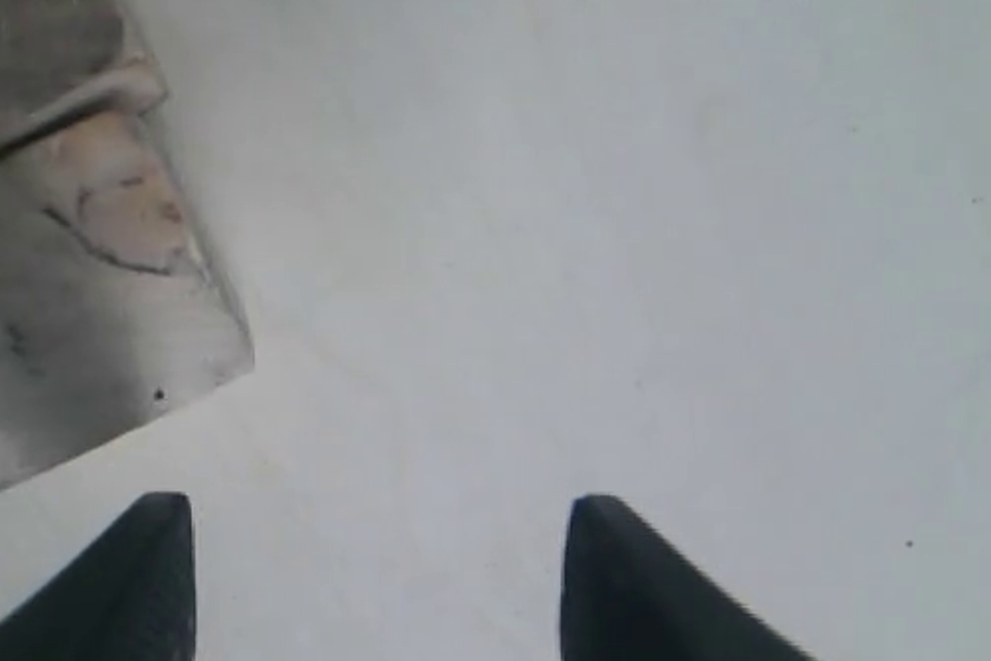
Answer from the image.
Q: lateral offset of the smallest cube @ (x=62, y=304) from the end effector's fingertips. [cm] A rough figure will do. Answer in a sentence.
The side-to-side move that centers the gripper on the smallest cube @ (x=62, y=304) is 4 centimeters left.

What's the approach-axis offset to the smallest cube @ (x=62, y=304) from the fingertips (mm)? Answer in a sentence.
Looking down the gripper's axis, the fingertips are behind the smallest cube @ (x=62, y=304) by 14 millimeters.

